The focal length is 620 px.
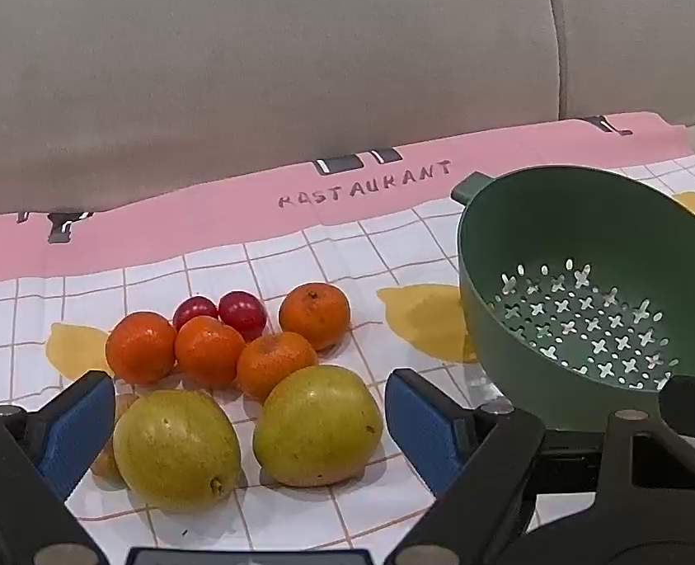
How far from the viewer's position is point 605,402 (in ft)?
0.952

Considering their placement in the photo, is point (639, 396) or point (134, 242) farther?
point (134, 242)

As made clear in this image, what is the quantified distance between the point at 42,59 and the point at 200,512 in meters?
0.437

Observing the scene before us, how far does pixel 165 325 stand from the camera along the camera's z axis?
1.223 ft

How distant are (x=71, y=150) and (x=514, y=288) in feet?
1.370

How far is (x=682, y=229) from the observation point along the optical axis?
15.46 inches

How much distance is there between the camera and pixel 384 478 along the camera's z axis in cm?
32.7

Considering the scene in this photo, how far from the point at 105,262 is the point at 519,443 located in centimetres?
44.1

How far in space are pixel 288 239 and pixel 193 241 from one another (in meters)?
0.080

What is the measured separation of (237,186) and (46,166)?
0.189m

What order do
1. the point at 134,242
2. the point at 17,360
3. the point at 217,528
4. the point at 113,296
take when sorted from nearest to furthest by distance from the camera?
the point at 217,528 → the point at 17,360 → the point at 113,296 → the point at 134,242

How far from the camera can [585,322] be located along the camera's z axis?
1.386 feet

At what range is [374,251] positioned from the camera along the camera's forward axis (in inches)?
18.99

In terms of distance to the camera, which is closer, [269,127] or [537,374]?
[537,374]

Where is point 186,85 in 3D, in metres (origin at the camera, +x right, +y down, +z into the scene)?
(-0.149, -0.186, 0.548)

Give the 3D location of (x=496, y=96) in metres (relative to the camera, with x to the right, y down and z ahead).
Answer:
(0.168, -0.199, 0.644)

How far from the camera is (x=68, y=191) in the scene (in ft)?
1.809

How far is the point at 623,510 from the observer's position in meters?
0.070

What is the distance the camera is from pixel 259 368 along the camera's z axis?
1.132ft

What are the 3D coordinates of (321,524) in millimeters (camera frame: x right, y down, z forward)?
(-11, 127, 308)

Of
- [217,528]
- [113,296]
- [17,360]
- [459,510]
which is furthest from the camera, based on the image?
[113,296]

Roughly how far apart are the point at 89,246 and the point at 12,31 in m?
0.230

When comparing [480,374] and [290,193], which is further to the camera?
[290,193]
